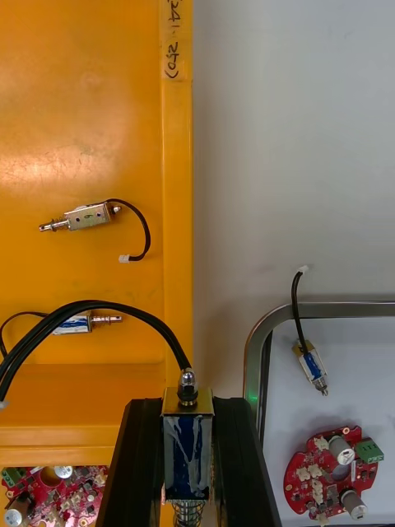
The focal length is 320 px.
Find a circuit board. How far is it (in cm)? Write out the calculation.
Pixel: (316, 480)
Edges: (290, 507), (367, 438)
Size in pixels = sqrt((367 - 290)^2 + (507 - 438)^2) = 103 px
Actual size ≈ 9.0 cm
Distance from the camera = focal length * actual size / size in pixels = 320 * 9.0 / 103 = 28.0 cm
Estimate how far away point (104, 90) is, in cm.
22.2
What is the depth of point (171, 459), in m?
0.09
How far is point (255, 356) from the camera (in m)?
0.23
